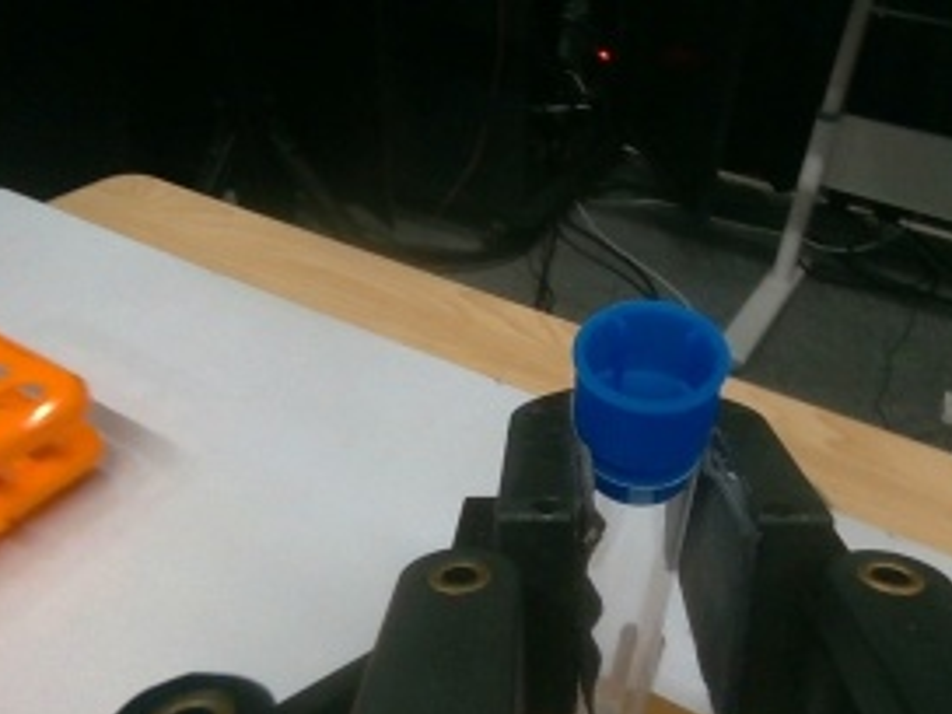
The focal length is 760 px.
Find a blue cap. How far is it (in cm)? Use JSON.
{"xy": [652, 355], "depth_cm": 7.9}
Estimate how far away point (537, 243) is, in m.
1.81
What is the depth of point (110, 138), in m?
1.30
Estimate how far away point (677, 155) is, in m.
1.75
